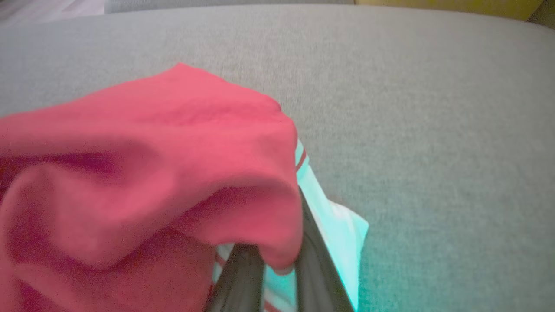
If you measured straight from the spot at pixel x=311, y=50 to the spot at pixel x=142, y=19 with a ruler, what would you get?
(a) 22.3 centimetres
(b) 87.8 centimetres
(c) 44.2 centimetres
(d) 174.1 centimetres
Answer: (a)
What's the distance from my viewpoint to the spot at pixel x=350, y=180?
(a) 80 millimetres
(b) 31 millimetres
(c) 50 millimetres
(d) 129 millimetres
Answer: (d)
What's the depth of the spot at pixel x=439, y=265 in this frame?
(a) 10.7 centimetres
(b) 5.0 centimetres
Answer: (a)
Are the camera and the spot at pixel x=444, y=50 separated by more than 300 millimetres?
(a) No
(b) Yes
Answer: (a)
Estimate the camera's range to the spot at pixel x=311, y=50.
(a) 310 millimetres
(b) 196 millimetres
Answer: (b)
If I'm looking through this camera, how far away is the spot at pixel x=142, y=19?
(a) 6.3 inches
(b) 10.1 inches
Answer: (b)
